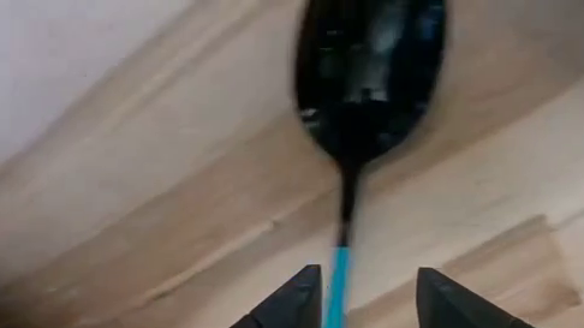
Question: what's the side-to-side gap from the fingers to the shiny spoon seen at [369, 54]
(in mm) Use signs: + is right.
Answer: -3

Question: The shiny spoon seen at [369, 54]: how far in front of the fingers, along the direction the hand points (mm)?
Answer: 7

Question: Would the jaws have to travel up or down in the wrist-cam image to be aimed directly at the shiny spoon seen at [369, 54]?
Answer: up

